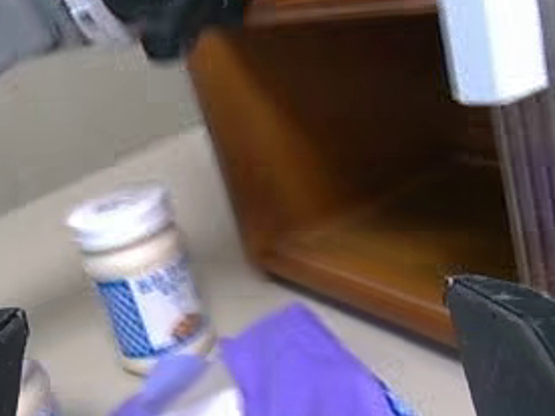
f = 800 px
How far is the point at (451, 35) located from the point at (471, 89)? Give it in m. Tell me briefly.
The distance of the point at (451, 35) from the point at (471, 89) is about 0.019 meters.
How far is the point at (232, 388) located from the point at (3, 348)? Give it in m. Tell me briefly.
The distance of the point at (232, 388) from the point at (3, 348) is about 0.199 meters.
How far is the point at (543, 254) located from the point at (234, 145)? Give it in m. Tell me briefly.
The distance of the point at (543, 254) from the point at (234, 145) is about 0.223 meters.
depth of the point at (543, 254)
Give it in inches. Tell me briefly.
The point at (543, 254) sits 11.4 inches from the camera.
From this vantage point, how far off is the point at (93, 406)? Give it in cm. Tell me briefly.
From the viewpoint of this photo, the point at (93, 406) is 38.1 centimeters away.
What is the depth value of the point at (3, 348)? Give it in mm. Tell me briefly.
Looking through the camera, the point at (3, 348) is about 91 millimeters away.
